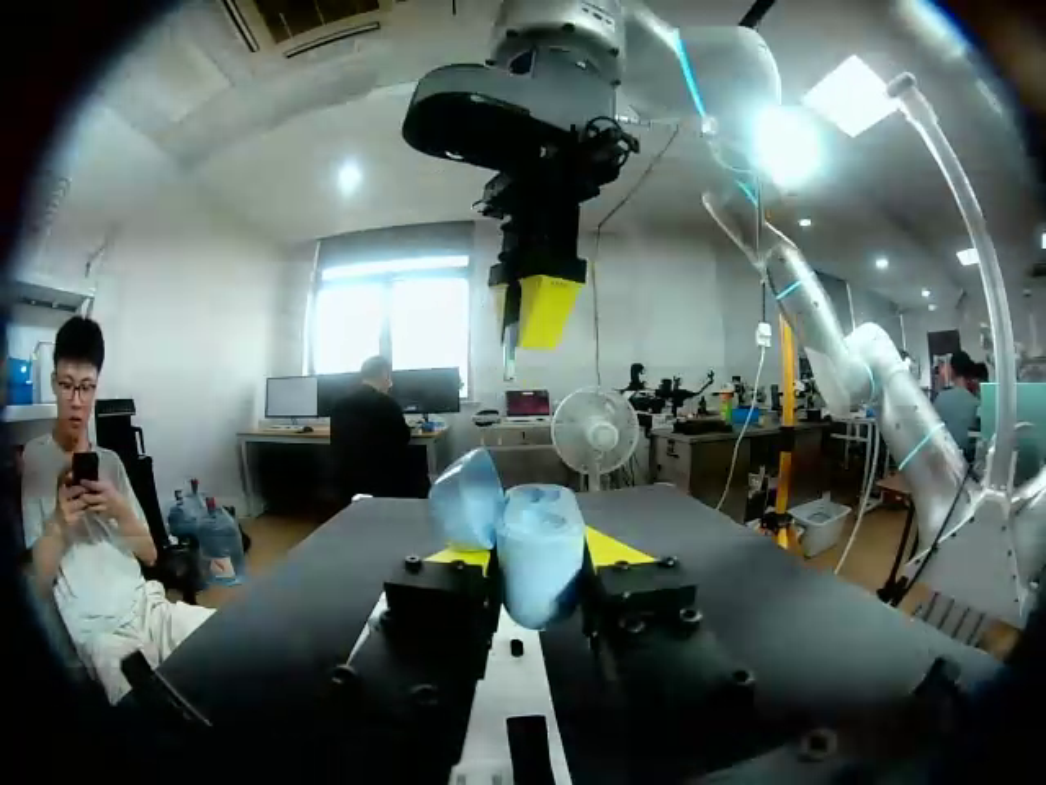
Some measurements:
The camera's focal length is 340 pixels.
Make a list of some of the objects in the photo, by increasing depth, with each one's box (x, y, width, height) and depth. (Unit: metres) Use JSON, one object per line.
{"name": "white electric fan", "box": [551, 386, 88, 105], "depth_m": 1.107}
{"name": "computer monitor", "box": [265, 376, 52, 43], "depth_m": 2.259}
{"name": "computer monitor", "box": [317, 373, 43, 44], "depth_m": 2.325}
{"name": "computer monitor", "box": [391, 368, 70, 46], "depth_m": 2.335}

